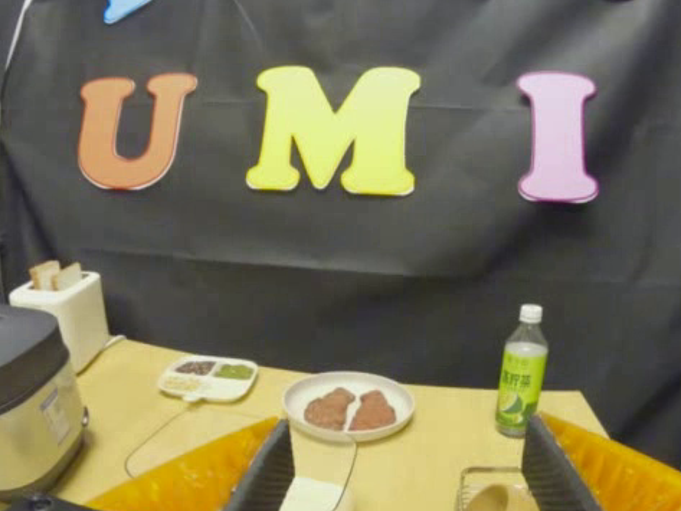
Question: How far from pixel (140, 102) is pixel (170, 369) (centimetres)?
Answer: 66.4 centimetres.

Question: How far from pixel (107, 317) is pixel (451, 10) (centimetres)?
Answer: 112.5 centimetres.

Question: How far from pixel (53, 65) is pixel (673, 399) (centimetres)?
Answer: 181.8 centimetres.

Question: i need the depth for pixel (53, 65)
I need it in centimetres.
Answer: 94.5 centimetres.

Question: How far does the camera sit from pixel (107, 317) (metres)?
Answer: 1.007 metres.

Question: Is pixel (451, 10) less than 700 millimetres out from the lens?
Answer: No.

